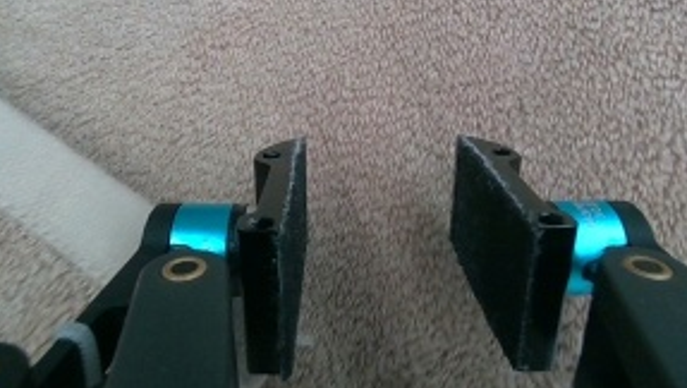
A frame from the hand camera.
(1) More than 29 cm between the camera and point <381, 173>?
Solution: Nope
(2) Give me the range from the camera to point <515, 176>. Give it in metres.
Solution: 0.082 m or so.
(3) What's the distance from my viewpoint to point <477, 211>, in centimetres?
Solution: It's about 8.8 cm away.
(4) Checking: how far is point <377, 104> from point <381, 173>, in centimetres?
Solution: Just about 2.0 cm.
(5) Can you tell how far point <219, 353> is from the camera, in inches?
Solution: Around 2.2 in.
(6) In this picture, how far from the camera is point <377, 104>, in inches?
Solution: I'd estimate 5.2 in.
